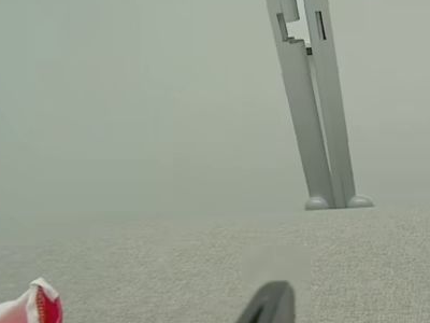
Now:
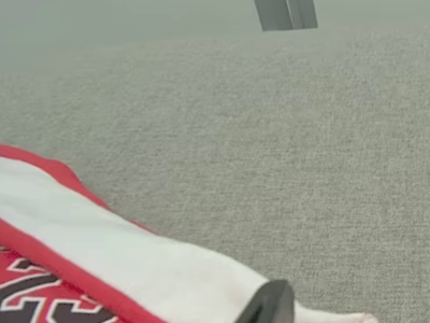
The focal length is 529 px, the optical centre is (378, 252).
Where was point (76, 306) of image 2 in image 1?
out of view
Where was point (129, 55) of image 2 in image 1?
[225, 231]
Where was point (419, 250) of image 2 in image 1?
out of view
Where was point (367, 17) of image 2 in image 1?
[396, 188]
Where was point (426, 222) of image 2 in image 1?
out of view
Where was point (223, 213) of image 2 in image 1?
out of view
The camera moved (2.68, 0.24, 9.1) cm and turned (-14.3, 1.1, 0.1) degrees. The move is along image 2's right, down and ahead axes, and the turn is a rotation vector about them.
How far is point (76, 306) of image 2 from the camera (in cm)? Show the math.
Match in image 1: out of view, so can't triangulate
Estimated depth ≈ 14.3 cm
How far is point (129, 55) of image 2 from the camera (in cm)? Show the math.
Match in image 1: (225, 231)
Lens distortion: small
Without the rotation = (225, 231) rotated by (14.3, -1.1, -0.1) degrees = (207, 94)
Disparity in x = 207 − 129 = 78 px
Pixels from centre = 207 − 378 = -171 px
Depth = (focal length × move right − pixels from centre × move ahead) / disparity = (529 × 2.68 − (-171) × 9.1) / 78 = (1417.72 − (-1556.1)) / 78 = 2973.82 / 78 = 38.1 cm
